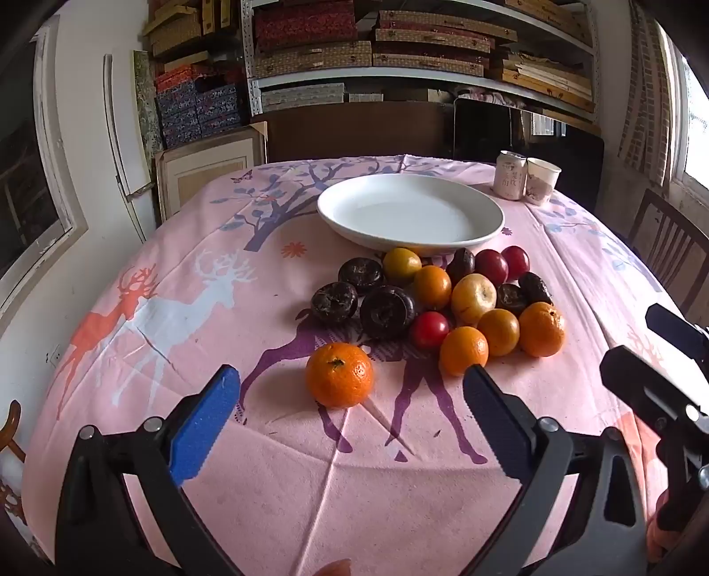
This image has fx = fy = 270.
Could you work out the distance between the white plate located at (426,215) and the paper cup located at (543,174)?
about 10.6 in
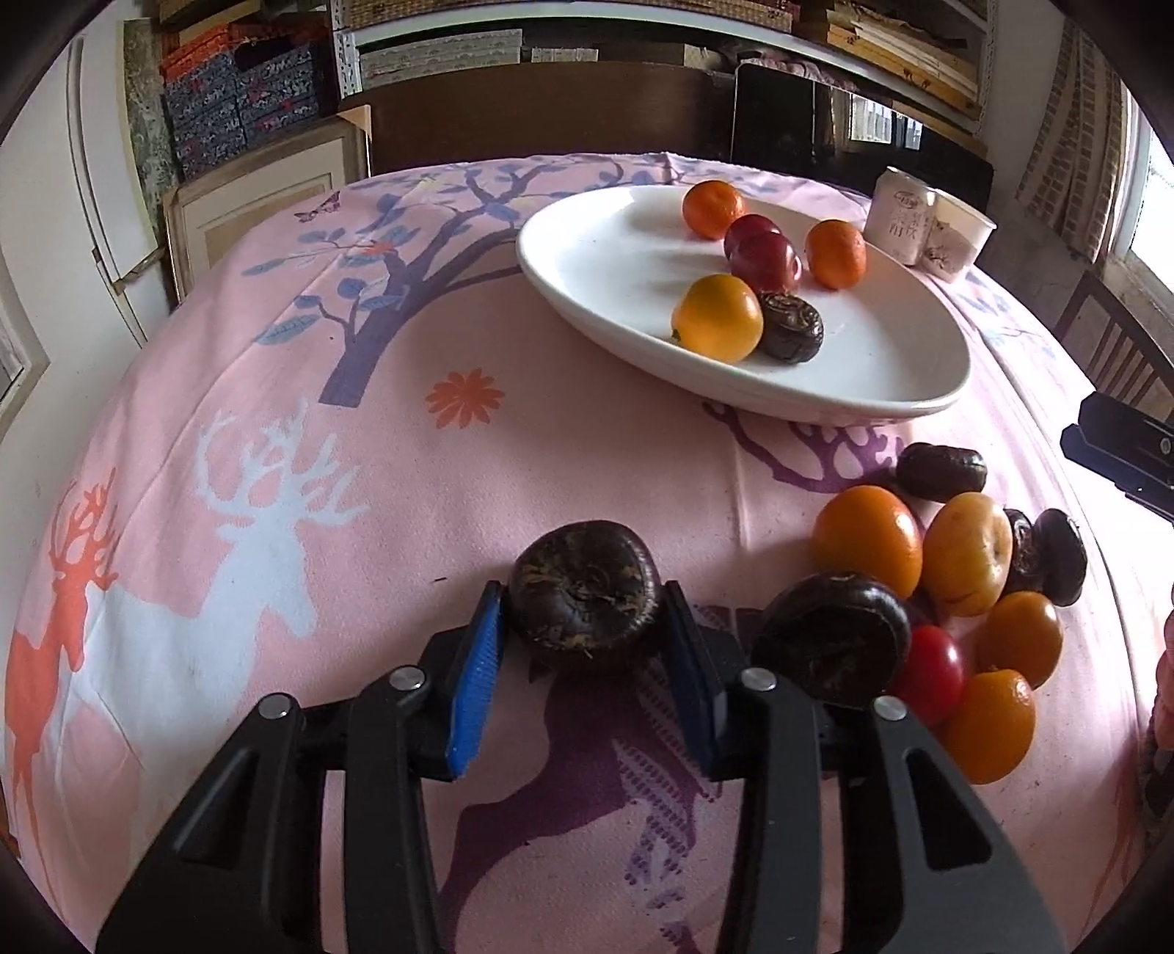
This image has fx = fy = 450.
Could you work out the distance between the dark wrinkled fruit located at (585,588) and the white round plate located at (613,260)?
about 8.3 in
